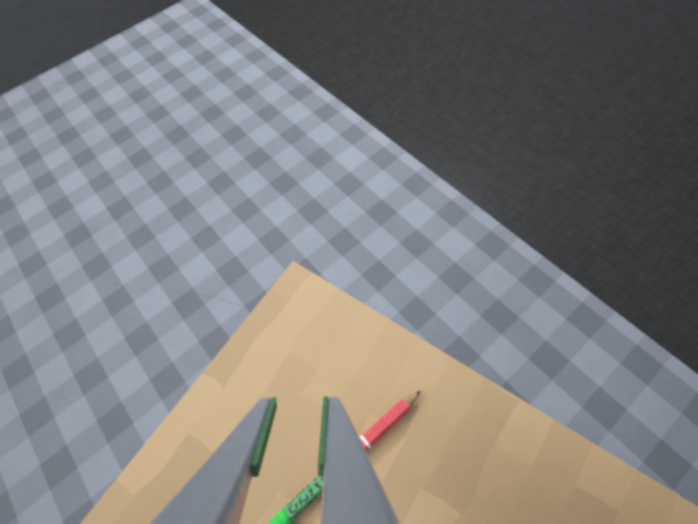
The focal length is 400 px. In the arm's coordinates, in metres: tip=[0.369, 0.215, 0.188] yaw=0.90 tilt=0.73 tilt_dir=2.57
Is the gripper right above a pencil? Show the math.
Pencil: pixel (368, 440)
Spot straight below the gripper: (329, 424)
Error right in the picture ~ 0.025 m
Error up in the picture ~ -0.011 m
Picture right, in the arm's axes = (cos(yaw), sin(yaw)) = (cos(0.90), sin(0.90)) = (0.622, 0.783)
Picture up, in the arm's axes = (-sin(yaw), cos(yaw)) = (-0.783, 0.622)
Move = error right * picture right + error up * picture up = 0.025 * (0.622, 0.783) + (-0.011) * (-0.783, 0.622) = (0.024, 0.013) m
Target = tip + move = (0.369, 0.215) + (0.024, 0.013) = (0.393, 0.228) m
Distance to move = sqrt(0.024**2 + 0.013**2) = 0.027 m
Lined up (within 0.02 m)? 0.027 >= 0.02, so no
